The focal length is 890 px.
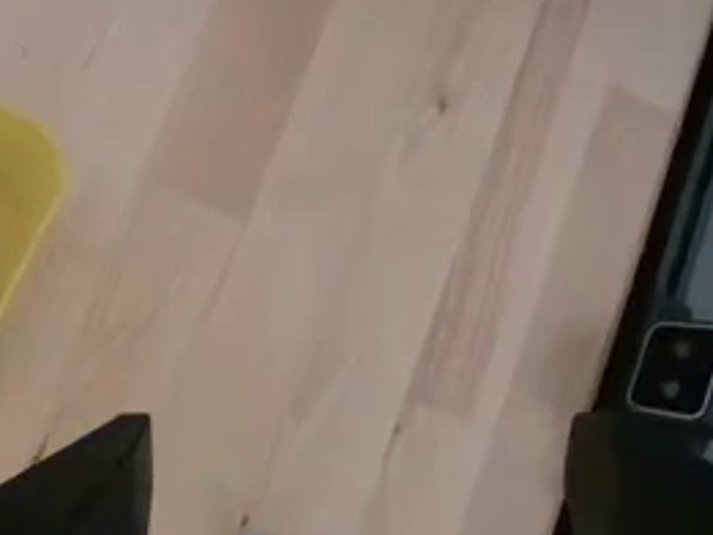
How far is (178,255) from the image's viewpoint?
354 mm

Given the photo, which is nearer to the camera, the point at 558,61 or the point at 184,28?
the point at 184,28

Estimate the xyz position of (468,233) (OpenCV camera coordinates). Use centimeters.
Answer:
(4.9, -1.5, 40.9)

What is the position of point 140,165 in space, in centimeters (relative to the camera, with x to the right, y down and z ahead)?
(-8.7, -4.1, 35.0)

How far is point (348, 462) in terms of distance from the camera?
37.8cm

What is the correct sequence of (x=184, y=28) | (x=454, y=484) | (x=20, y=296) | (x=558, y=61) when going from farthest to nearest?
(x=558, y=61)
(x=454, y=484)
(x=184, y=28)
(x=20, y=296)

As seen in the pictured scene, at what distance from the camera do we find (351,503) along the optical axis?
37.7cm

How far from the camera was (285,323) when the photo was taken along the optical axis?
37.1cm

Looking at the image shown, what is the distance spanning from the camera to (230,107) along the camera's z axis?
36.7cm

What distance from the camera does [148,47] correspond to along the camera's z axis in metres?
0.355

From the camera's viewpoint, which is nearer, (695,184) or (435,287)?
(435,287)

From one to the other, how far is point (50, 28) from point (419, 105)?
16.2 centimetres

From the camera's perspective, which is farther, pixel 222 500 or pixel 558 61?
pixel 558 61

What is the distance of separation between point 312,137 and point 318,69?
30 mm

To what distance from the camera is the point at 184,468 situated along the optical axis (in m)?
0.349

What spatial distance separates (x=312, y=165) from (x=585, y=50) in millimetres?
154

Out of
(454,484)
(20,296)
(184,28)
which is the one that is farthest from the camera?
(454,484)

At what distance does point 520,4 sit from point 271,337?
198 millimetres

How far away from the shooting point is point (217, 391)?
357mm

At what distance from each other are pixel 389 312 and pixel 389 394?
0.036m

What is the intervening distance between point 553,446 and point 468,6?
0.207 metres

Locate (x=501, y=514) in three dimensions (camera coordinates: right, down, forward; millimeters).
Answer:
(65, 113, 408)

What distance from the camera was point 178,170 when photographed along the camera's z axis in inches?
14.04
